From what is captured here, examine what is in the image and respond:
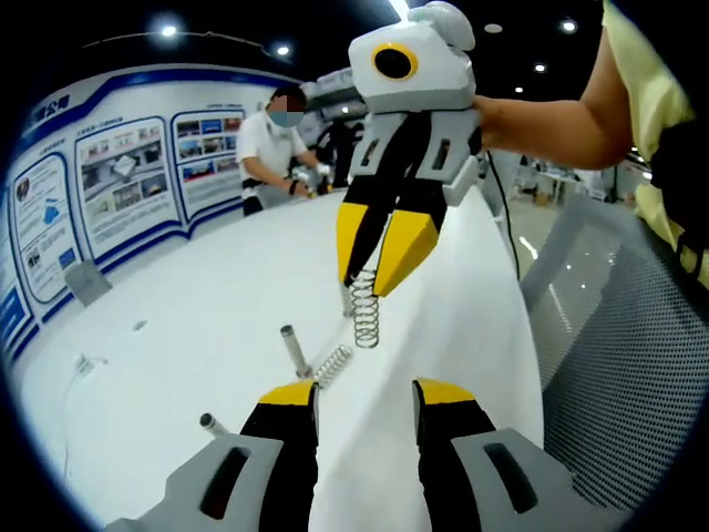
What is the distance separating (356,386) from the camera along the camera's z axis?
0.637 ft

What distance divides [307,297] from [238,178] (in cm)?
246.9

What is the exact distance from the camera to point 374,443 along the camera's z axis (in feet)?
0.461

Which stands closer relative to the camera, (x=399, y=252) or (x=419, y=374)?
(x=399, y=252)

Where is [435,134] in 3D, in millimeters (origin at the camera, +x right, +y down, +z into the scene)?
(47, -85, 122)

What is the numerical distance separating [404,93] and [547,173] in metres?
5.618

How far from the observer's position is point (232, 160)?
2037 mm

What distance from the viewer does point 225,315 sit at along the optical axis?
0.315 meters

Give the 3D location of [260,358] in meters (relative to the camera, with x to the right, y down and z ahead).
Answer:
(-0.111, 0.096, 0.233)

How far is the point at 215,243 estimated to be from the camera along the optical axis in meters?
0.751

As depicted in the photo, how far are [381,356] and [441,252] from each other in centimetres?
27.9

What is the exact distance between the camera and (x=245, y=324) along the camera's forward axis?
292 mm

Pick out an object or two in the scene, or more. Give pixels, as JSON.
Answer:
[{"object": "spring", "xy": [365, 314]}]

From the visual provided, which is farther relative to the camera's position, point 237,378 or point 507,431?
point 237,378

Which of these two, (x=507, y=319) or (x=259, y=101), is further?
(x=259, y=101)

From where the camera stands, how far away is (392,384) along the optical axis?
192 millimetres

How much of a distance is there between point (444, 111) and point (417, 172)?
0.182 ft

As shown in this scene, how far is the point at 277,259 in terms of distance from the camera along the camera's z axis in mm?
498
